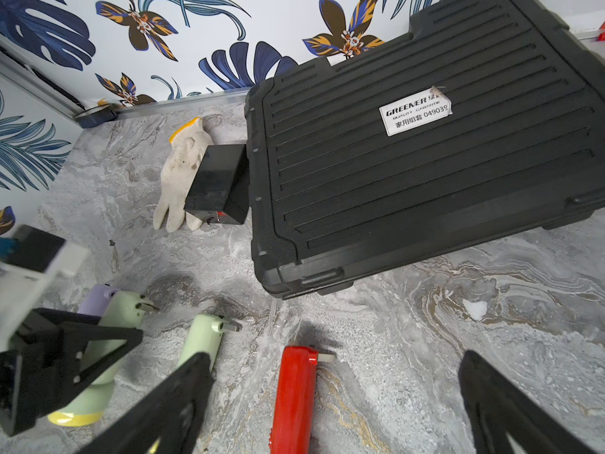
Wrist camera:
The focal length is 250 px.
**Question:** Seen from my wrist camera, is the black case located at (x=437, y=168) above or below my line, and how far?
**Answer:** 2.5 centimetres up

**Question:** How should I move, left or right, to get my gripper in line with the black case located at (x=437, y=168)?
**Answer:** right

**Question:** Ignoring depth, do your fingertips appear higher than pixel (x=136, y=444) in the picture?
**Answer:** yes

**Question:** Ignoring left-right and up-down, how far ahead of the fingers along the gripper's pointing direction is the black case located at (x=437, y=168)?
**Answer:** 16.6 centimetres

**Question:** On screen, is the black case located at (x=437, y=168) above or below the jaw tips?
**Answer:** above

